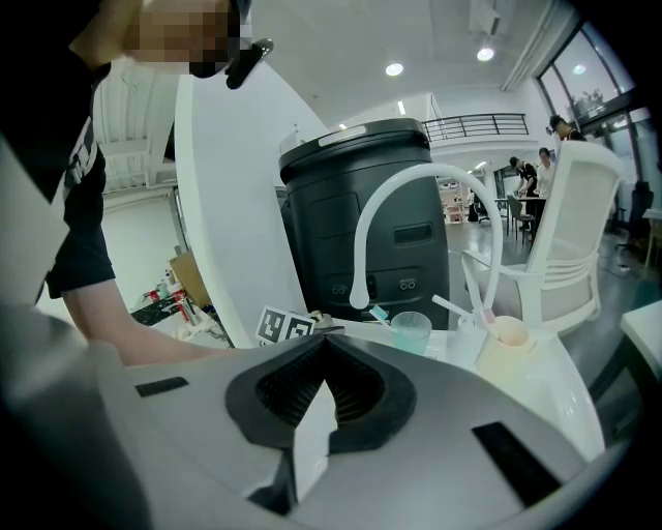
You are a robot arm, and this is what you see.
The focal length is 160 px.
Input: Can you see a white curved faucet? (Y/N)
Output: Y
